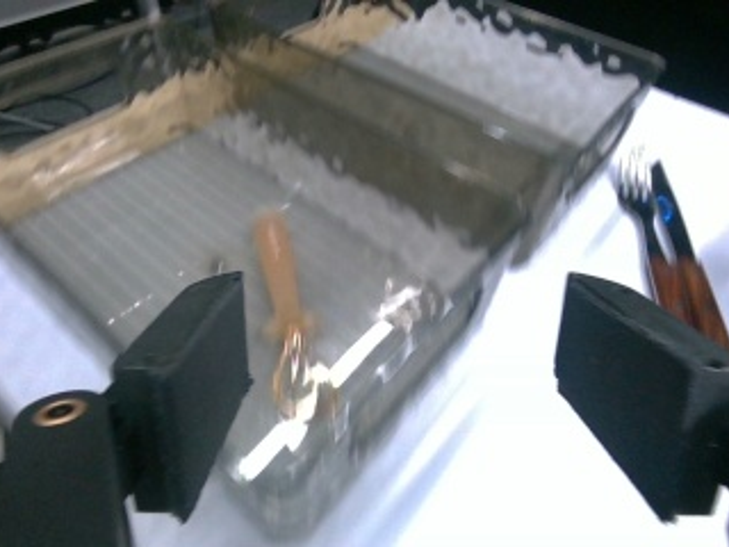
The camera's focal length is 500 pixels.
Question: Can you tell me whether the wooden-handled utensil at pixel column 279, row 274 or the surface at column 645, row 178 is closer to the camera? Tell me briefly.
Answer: It's the wooden-handled utensil at pixel column 279, row 274.

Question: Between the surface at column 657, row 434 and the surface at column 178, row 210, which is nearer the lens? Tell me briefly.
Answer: The surface at column 657, row 434.

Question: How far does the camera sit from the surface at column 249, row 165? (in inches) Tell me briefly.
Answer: I'd say 13.0 inches.

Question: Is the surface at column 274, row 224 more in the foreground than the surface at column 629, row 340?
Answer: no

